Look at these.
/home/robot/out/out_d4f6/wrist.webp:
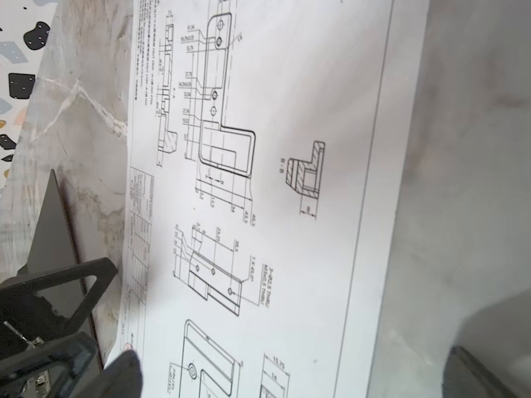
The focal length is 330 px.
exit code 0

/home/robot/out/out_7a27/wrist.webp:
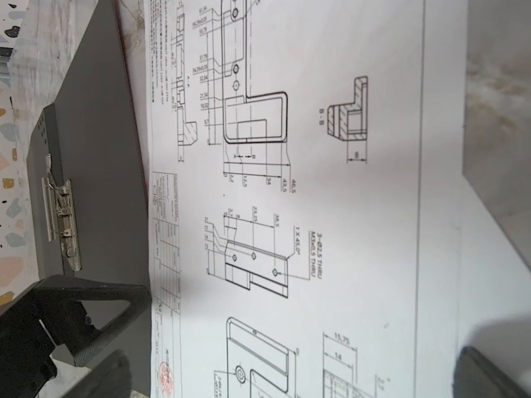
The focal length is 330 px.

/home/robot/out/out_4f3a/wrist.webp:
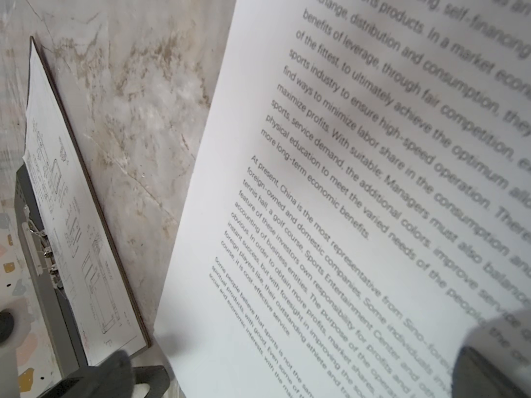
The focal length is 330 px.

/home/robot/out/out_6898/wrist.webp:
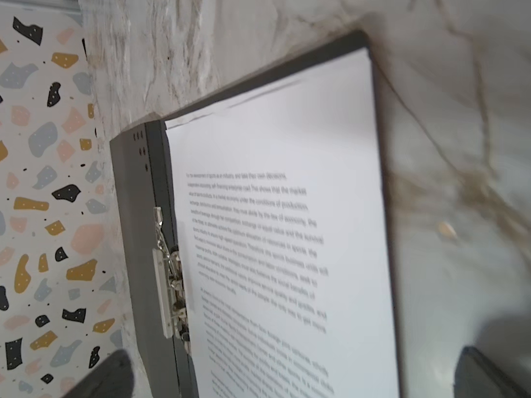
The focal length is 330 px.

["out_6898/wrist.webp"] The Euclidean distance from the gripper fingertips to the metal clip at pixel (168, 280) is 22.8 cm.
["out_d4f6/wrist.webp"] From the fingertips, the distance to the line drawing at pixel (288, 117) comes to 8.4 cm.
